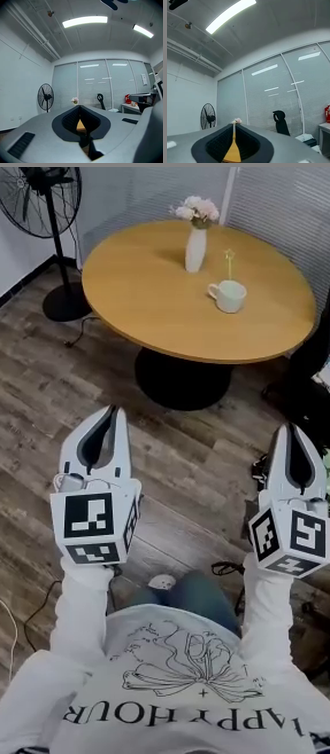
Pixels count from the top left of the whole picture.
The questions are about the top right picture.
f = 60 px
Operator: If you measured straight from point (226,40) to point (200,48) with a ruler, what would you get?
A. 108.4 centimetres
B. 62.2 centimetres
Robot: A
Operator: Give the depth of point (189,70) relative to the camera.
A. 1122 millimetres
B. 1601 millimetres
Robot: B
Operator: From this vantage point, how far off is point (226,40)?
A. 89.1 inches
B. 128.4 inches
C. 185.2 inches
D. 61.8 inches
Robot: A
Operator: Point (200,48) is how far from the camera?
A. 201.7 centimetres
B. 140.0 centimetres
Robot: A
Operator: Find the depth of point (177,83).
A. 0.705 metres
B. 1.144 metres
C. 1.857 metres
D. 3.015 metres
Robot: B
